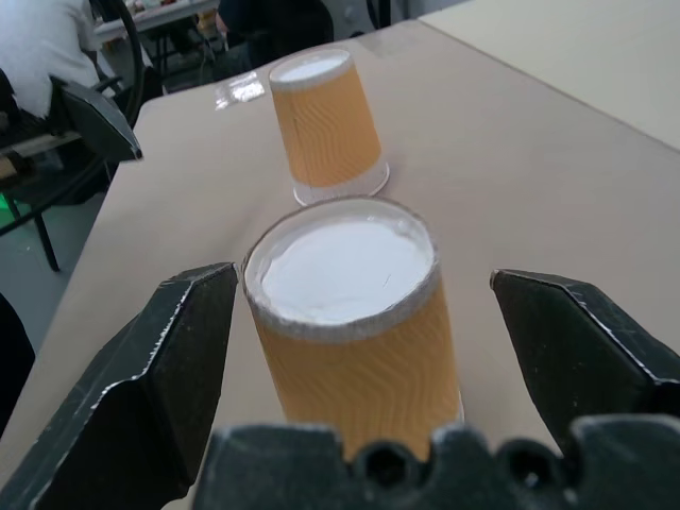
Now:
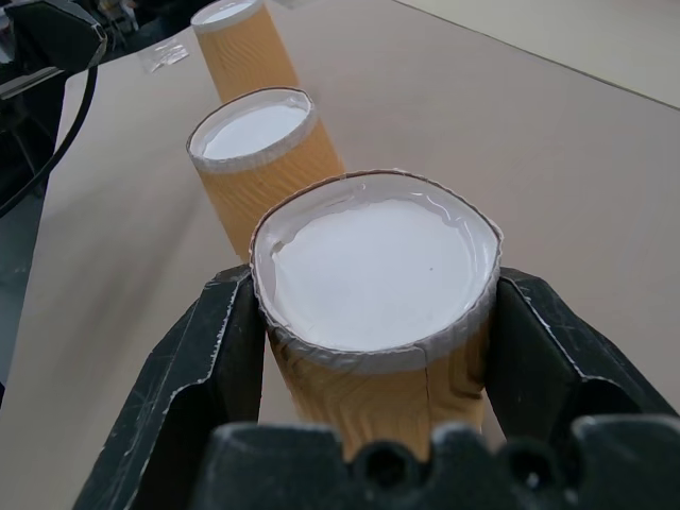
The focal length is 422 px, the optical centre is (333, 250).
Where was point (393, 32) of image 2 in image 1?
[495, 99]
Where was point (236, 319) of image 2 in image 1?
on the gripper
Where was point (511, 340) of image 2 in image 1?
on the gripper
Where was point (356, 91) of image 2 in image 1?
[446, 170]
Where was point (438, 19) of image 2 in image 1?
[551, 90]
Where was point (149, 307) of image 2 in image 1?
hidden
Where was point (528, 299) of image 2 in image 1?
on the gripper
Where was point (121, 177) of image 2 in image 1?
[166, 229]
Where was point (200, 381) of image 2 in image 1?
on the gripper
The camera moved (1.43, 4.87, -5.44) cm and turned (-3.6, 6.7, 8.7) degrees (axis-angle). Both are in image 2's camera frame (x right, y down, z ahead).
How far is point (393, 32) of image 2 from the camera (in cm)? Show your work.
Match in image 1: (495, 99)
Lens distortion: small
Corrected for the turn = (495, 99) rotated by (3.6, -6.7, -8.7) degrees = (418, 55)
Parallax in x = 418 - 393 = 25 px
Pixels from centre = 418 - 333 = 85 px
Depth = (focal length * move right - pixels from centre * move ahead) / parallax = (422 * 1.43 - 85 * (-5.44)) / 25 = (603.46 - (-462.4)) / 25 = 1065.86 / 25 = 42.6 cm
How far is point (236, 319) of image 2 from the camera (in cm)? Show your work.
Match in image 1: it moves with the camera, so can't triangulate
Estimated depth ≈ 7.4 cm
